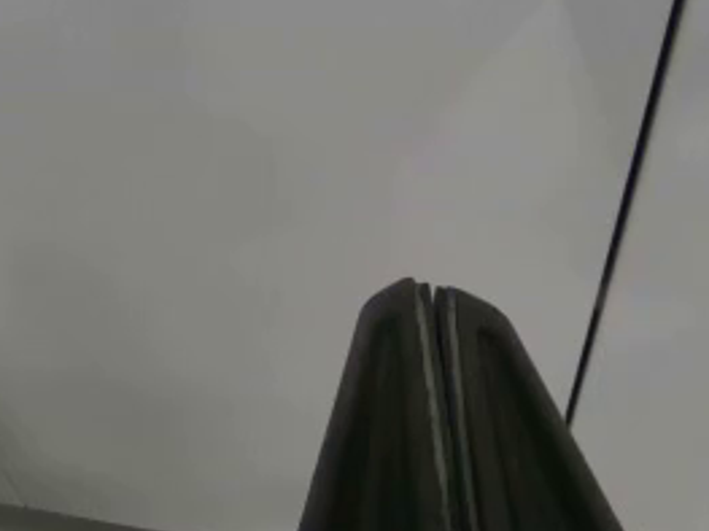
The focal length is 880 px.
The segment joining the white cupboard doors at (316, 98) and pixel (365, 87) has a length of 0.02 m.
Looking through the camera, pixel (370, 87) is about 0.35 m away.
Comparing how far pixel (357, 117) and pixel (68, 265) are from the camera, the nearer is pixel (357, 117).
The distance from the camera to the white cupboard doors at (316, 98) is 0.35 m.
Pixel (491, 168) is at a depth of 0.36 m.
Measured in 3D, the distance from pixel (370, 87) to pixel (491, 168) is 0.06 m.
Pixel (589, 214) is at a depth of 0.37 m.
